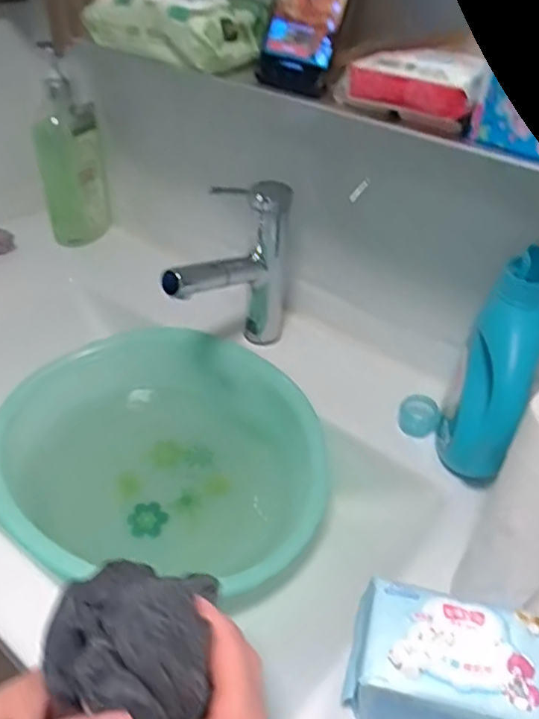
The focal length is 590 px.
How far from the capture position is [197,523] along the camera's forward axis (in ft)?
2.20

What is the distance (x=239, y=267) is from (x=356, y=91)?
245 mm

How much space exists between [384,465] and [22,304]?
58.1 centimetres

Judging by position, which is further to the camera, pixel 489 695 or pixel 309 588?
pixel 309 588

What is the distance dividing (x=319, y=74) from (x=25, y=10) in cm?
50.4

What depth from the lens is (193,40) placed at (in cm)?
54.8

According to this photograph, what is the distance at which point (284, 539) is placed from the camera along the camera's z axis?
57.4 centimetres

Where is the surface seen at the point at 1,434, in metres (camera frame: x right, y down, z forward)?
(-0.312, 0.088, 0.683)

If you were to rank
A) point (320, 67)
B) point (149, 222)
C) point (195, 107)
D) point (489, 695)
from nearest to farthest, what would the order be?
point (489, 695)
point (320, 67)
point (195, 107)
point (149, 222)

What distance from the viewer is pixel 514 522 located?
42.5cm

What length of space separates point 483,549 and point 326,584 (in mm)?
190

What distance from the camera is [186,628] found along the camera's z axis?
280 mm

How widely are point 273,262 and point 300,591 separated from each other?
0.37m

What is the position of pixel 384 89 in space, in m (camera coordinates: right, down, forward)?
(0.090, -0.211, 0.470)

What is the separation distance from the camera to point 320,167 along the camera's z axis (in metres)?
0.80

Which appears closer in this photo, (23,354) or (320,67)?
(320,67)

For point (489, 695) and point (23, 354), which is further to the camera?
point (23, 354)

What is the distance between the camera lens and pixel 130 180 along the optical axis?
917 mm

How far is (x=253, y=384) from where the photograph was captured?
0.75 m

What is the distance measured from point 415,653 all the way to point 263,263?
443 mm

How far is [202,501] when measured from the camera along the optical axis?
69.1cm

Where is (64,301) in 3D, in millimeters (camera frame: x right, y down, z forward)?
(-313, -88, 899)

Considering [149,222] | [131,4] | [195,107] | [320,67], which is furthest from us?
[149,222]
